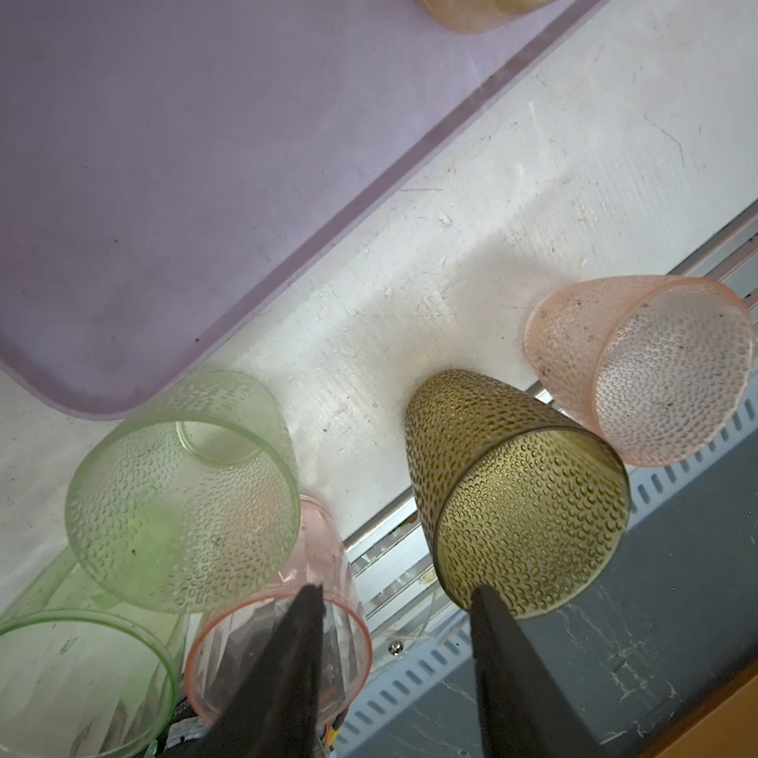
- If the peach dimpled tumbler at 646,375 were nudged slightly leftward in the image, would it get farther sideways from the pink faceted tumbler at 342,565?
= no
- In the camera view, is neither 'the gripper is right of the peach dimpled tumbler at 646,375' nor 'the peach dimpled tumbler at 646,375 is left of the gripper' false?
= no
